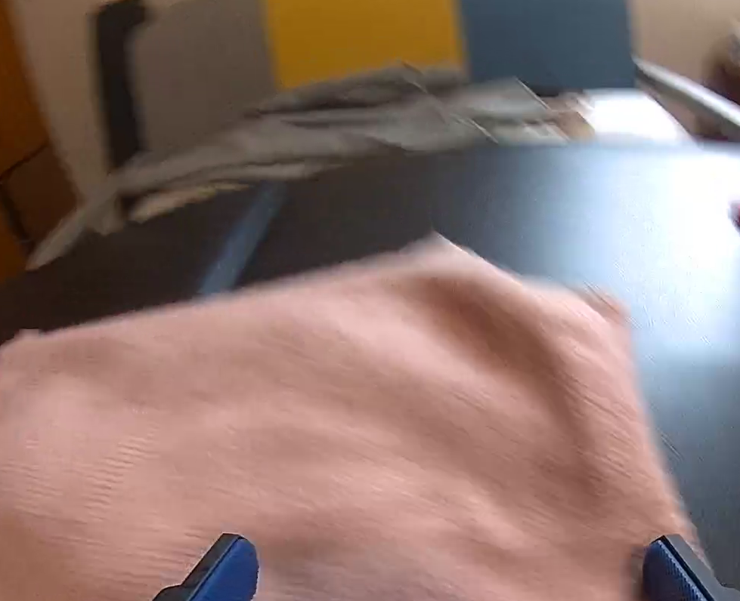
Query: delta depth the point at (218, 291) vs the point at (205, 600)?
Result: 269 mm.
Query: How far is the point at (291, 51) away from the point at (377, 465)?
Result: 1017 mm.
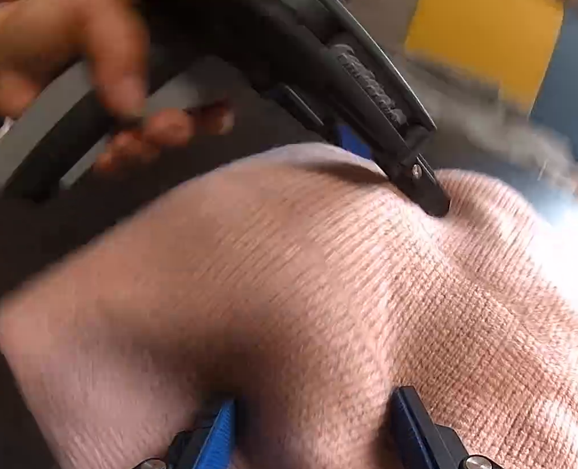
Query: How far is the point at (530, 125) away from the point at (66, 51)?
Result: 887 mm.
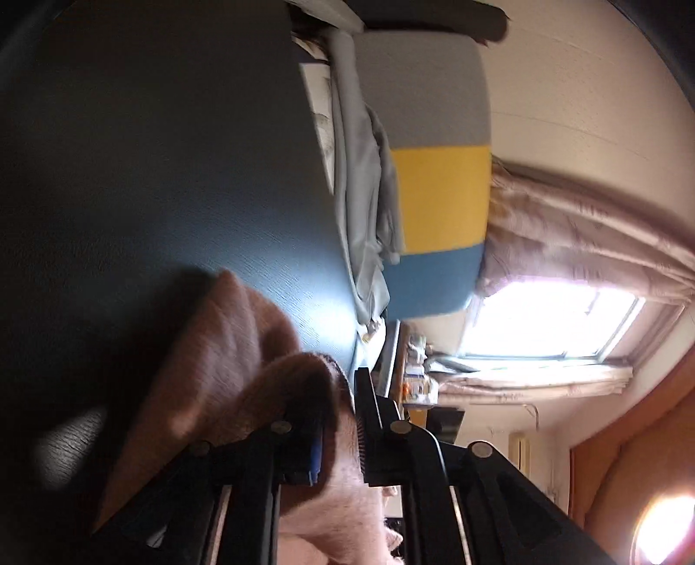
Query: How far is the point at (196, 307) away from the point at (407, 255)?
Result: 919 mm.
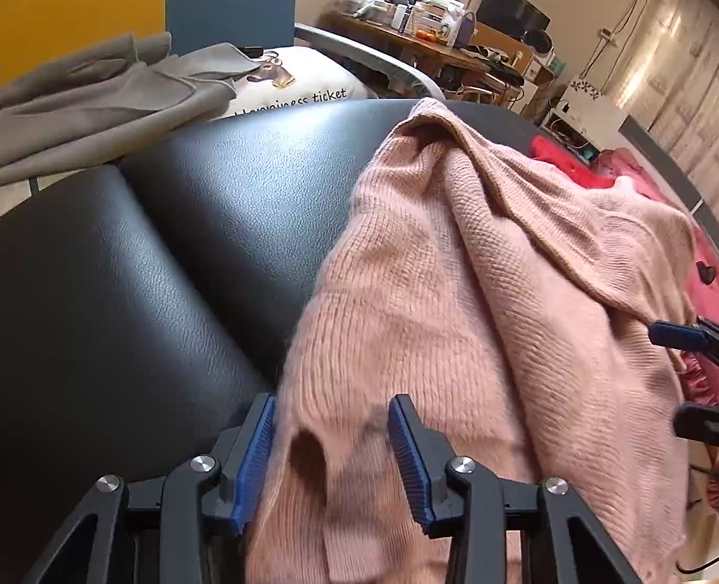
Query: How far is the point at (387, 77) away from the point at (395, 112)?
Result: 415 mm.
